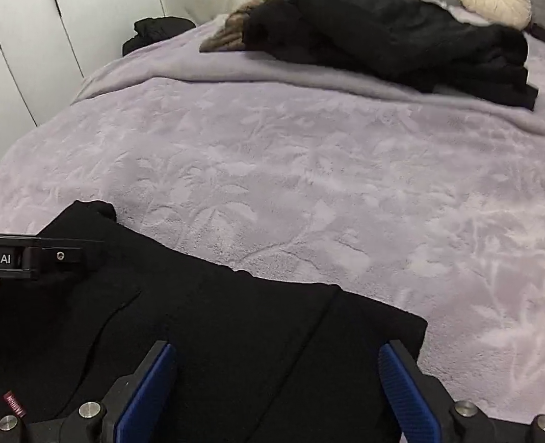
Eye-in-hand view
pixel (400, 368) camera distance (cm)	8.9
estimated depth of pixel (430, 144) (cm)	30.8
which farther pixel (127, 300) vs pixel (445, 92)	pixel (445, 92)
depth separation pixel (119, 274) to pixel (412, 251) (cm)	3.4
